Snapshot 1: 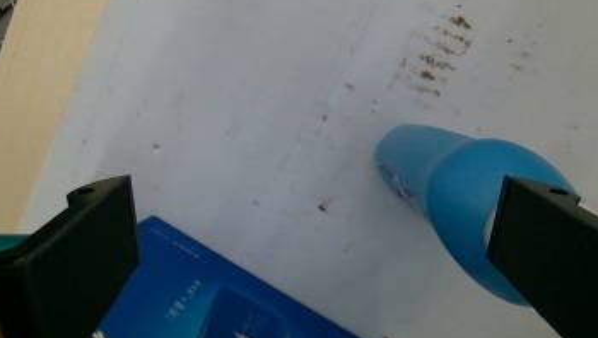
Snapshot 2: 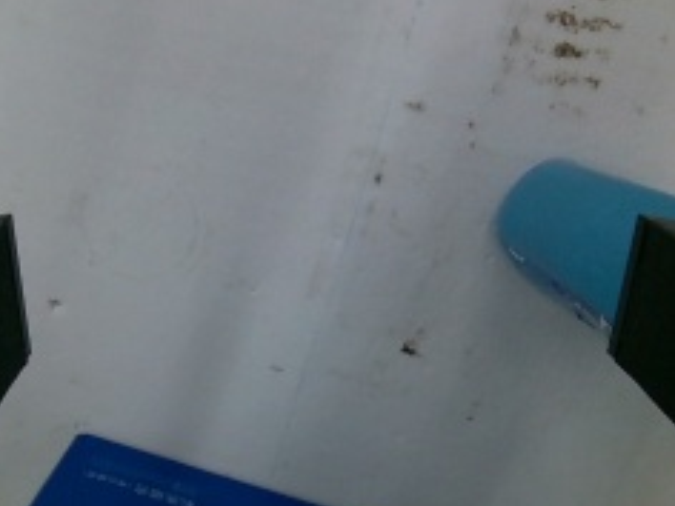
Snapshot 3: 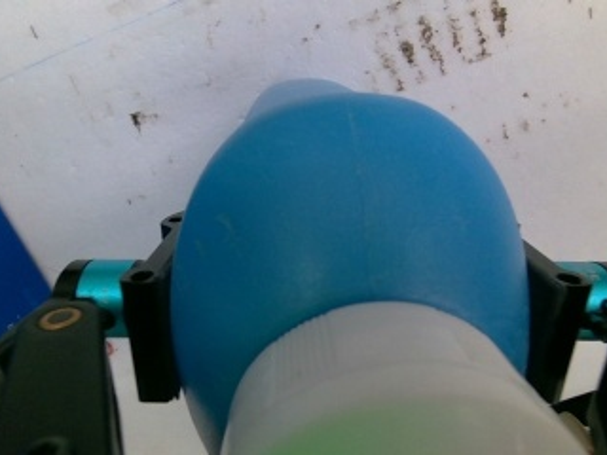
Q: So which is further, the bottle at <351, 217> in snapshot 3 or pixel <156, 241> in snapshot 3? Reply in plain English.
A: Pixel <156, 241> in snapshot 3 is the more distant one.
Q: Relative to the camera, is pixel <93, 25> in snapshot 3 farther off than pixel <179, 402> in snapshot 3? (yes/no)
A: No
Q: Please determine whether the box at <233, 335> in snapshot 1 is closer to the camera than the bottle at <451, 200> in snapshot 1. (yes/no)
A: No
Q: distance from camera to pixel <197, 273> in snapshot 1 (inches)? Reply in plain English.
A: The camera is 11.1 in from pixel <197, 273> in snapshot 1.
